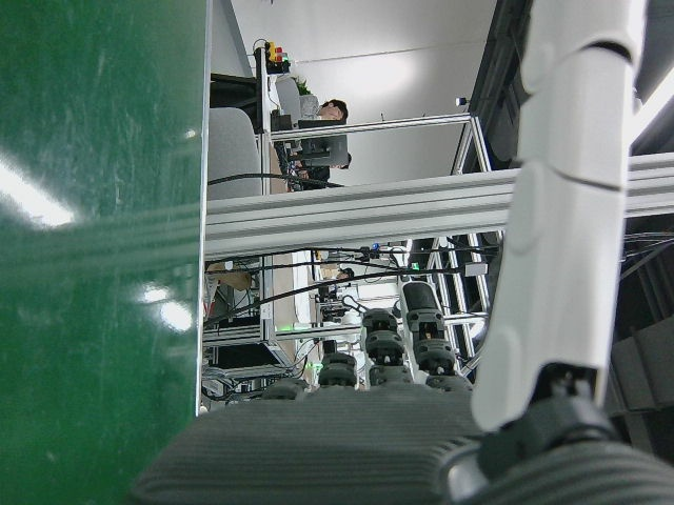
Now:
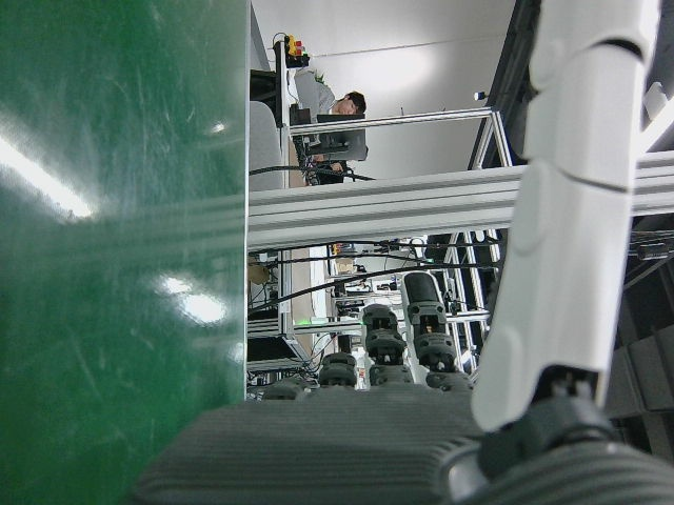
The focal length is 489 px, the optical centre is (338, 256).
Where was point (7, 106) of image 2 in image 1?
out of view
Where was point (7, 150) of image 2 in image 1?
out of view
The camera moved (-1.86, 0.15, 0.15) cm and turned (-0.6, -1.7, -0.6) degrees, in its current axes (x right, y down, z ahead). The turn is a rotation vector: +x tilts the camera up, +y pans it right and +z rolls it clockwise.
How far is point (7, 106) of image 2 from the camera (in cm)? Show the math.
Same point in image 1: out of view, so can't triangulate
Estimated depth ≈ 12.7 cm
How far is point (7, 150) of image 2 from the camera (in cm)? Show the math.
Same point in image 1: out of view, so can't triangulate
Estimated depth ≈ 12.6 cm
